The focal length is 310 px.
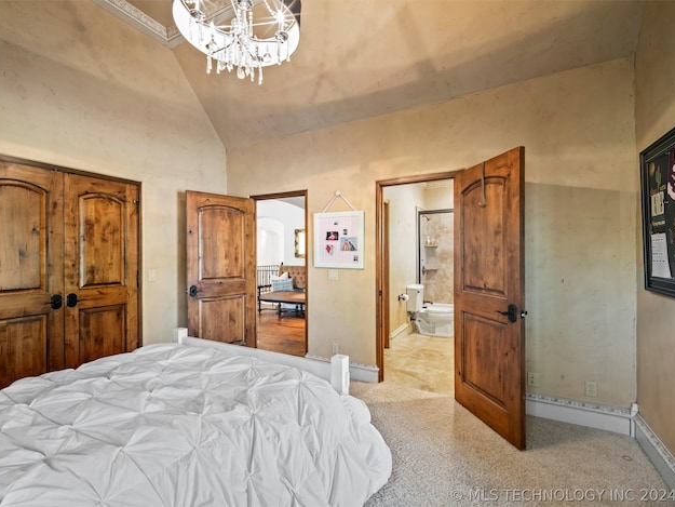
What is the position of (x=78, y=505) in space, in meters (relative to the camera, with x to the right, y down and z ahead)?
(-0.66, 0.64, 0.79)

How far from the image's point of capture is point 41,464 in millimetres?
891

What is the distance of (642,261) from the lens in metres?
2.15

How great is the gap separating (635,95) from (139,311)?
14.9 ft

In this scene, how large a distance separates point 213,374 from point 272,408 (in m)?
0.52

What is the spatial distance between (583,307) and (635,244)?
1.81ft

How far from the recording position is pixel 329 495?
4.21ft

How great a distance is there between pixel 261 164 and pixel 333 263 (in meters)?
1.55

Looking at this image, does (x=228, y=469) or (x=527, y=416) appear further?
(x=527, y=416)

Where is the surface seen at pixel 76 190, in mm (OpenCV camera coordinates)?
(-2276, -546, 2714)

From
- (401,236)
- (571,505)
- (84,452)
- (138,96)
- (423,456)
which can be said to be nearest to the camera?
(84,452)

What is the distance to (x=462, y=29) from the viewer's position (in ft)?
7.68

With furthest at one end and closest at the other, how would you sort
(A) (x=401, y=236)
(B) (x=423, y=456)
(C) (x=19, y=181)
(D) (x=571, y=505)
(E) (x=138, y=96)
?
(A) (x=401, y=236)
(E) (x=138, y=96)
(C) (x=19, y=181)
(B) (x=423, y=456)
(D) (x=571, y=505)

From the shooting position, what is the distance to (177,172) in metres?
3.52

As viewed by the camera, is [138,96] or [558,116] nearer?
[558,116]

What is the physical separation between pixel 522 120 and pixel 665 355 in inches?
73.0

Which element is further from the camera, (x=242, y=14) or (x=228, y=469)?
(x=242, y=14)

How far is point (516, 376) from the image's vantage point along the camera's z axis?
209 centimetres

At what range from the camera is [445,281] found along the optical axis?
5921mm

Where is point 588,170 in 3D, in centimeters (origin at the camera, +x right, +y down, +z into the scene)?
(187, -62, 236)

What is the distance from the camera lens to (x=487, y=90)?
2660mm

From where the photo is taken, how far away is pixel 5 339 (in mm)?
2341

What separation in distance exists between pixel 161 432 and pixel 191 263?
2608 mm
